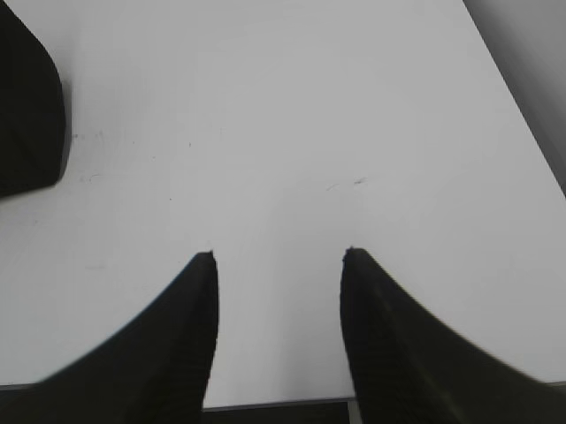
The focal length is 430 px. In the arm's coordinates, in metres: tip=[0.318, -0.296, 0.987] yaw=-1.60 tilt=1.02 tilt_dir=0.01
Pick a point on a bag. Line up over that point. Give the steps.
Bag: at (26, 115)
Spot straight below the gripper: (293, 405)
Error right in the picture ≈ -0.213 m
Error up in the picture ≈ 0.214 m
Picture right, in the arm's axes = (cos(yaw), sin(yaw)) = (cos(-1.60), sin(-1.60)) = (-0.029, -1.000)
Picture up, in the arm's axes = (-sin(yaw), cos(yaw)) = (1.000, -0.029)
Move = error right × picture right + error up × picture up = -0.213 × (-0.029, -1.000) + 0.214 × (1.000, -0.029) = (0.220, 0.207) m
New position = tip + move = (0.318, -0.296) + (0.220, 0.207) = (0.538, -0.089) m
Length of the move = √(0.220² + 0.207²) = 0.302 m
Already lined up (within 0.02 m)? 0.302 ≥ 0.02, so no
